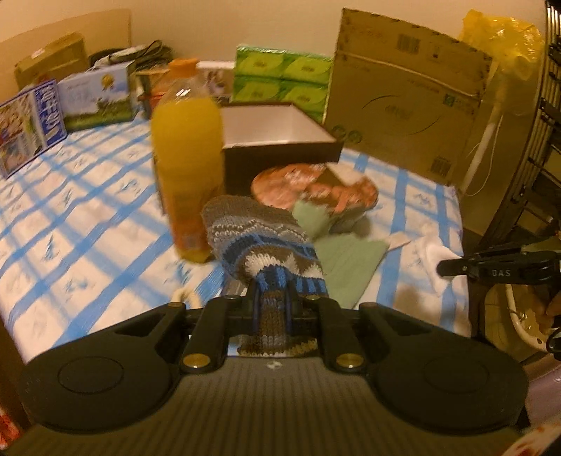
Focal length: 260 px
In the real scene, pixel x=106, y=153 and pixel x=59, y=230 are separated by 12 inches, point to point.
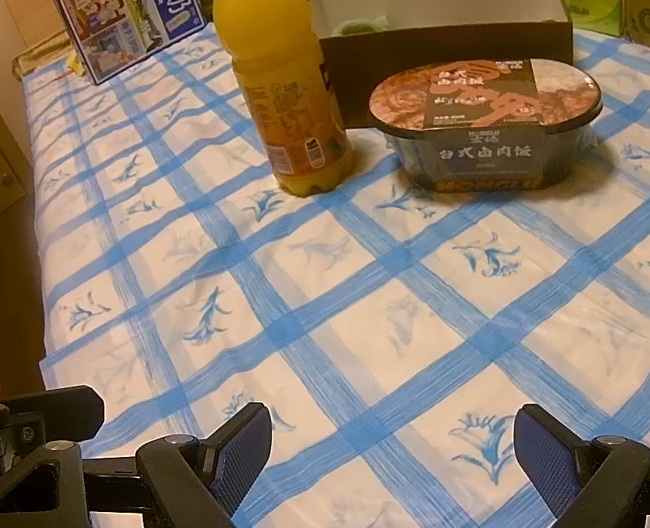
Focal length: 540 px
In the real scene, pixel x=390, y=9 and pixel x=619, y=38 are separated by 13 inches, point to point.
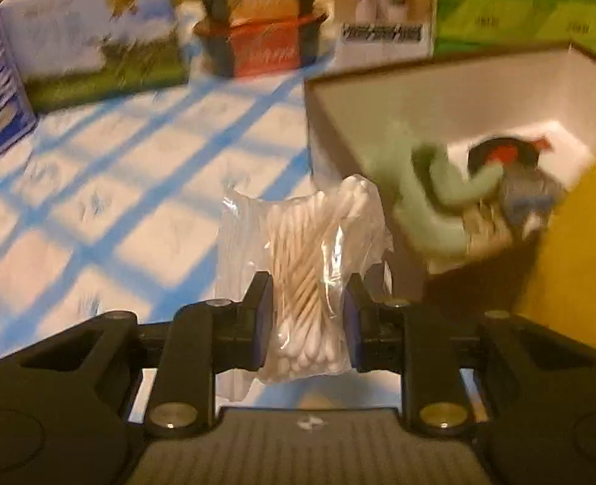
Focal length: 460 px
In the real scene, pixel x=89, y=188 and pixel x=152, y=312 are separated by 8 inches, point to point.
